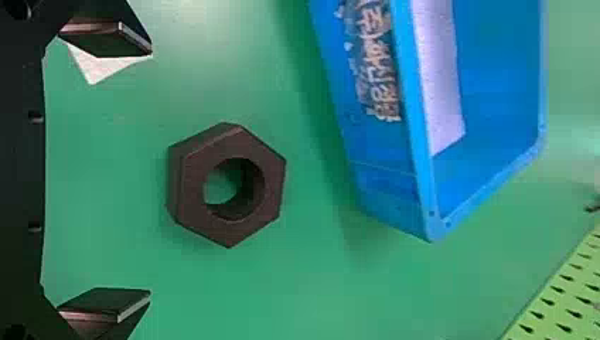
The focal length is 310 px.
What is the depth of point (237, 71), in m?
0.271
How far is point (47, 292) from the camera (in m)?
0.228
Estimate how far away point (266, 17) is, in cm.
27.5
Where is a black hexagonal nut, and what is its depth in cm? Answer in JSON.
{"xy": [225, 223], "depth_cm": 23.8}
